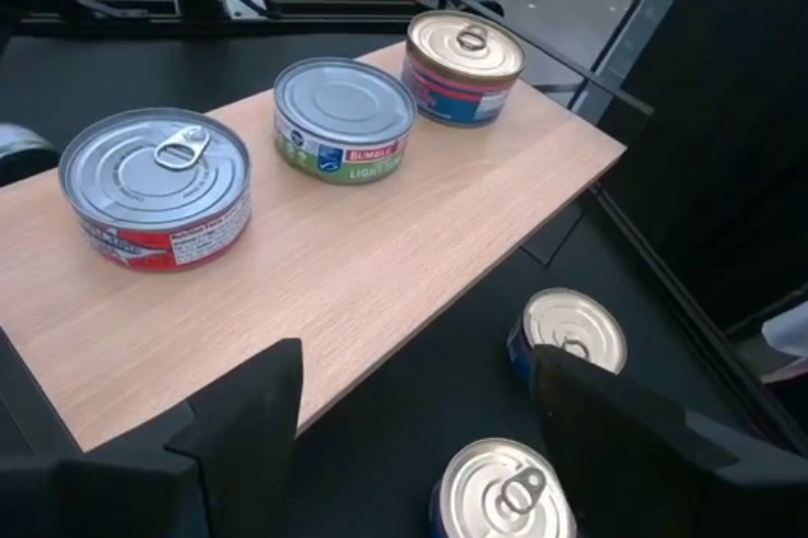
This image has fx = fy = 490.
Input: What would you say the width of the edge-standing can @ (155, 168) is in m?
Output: Around 0.081 metres
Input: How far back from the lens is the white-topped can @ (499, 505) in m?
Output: Around 0.300 metres
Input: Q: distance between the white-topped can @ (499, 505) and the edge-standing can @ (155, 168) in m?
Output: Around 0.274 metres
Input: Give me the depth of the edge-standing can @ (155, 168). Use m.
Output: Around 0.238 metres
